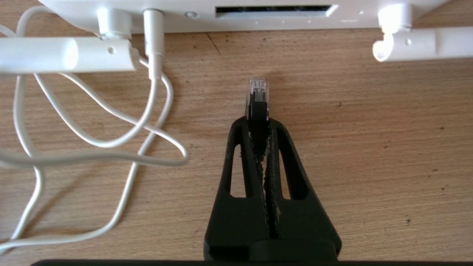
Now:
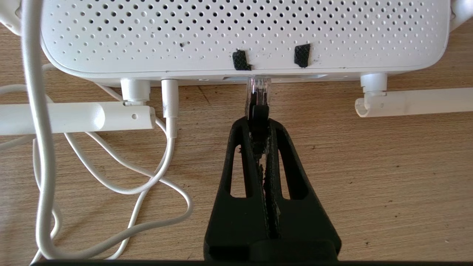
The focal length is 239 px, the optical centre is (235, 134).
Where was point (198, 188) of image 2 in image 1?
[207, 149]
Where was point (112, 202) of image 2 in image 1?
[111, 164]
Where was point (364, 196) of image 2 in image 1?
[403, 164]
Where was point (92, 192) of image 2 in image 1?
[89, 152]
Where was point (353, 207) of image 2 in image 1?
[390, 176]
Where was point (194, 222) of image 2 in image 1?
[203, 189]
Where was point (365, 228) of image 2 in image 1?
[405, 202]
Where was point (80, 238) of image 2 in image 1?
[75, 204]
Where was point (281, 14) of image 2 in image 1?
out of view
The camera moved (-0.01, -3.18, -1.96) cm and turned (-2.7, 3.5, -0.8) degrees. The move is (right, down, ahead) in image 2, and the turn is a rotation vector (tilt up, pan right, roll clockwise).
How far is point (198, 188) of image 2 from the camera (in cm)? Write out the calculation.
Match in image 1: (207, 149)
Lens distortion: small
Corrected for the turn = (207, 149) rotated by (2.7, -3.5, 0.8) degrees = (192, 137)
Shift in y = 137 − 188 = -51 px
Pixels from centre = 137 − 134 = 3 px
Depth = (focal length × move down − pixels from centre × move ahead) / shift = (239 × (-3.18) − 3 × (-1.96)) / (-51) = (-760.02 − (-5.88)) / (-51) = -754.14 / (-51) = 14.8 cm
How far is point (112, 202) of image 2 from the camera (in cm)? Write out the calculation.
Match in image 1: (111, 164)
Lens distortion: small
Corrected for the turn = (111, 164) rotated by (2.7, -3.5, 0.8) degrees = (92, 152)
Shift in y = 152 − 202 = -50 px
Pixels from centre = 152 − 134 = 18 px
Depth = (focal length × move down − pixels from centre × move ahead) / shift = (239 × (-3.18) − 18 × (-1.96)) / (-50) = (-760.02 − (-35.28)) / (-50) = -724.74 / (-50) = 14.5 cm
